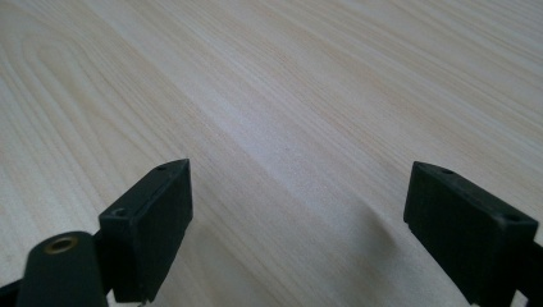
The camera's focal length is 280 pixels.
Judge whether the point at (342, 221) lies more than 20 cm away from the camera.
no

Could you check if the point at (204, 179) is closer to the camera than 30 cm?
yes

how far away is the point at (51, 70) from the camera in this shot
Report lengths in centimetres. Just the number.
14.2

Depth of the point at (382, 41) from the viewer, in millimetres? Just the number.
163

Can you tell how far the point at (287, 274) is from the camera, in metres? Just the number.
0.103

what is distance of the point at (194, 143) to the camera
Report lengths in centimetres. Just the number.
12.6

